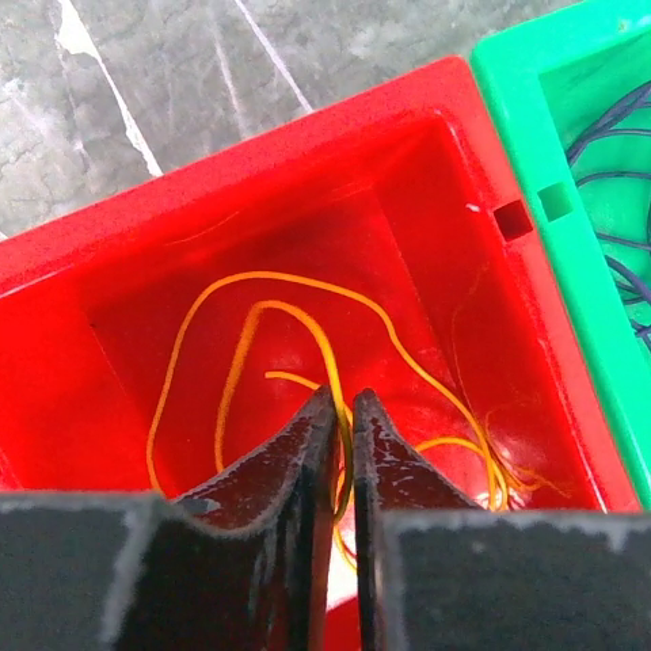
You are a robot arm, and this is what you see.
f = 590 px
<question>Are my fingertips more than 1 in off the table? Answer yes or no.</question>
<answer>Yes.</answer>
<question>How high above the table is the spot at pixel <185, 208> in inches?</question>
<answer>Around 3.0 in.</answer>
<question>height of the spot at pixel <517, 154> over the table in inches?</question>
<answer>Around 3.1 in.</answer>
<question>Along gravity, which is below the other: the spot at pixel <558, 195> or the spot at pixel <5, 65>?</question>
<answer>The spot at pixel <5, 65>.</answer>
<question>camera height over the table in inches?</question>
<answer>Around 7.5 in.</answer>
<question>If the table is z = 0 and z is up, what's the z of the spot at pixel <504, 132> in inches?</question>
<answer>Around 3.1 in.</answer>
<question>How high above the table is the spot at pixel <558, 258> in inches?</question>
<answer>Around 3.1 in.</answer>
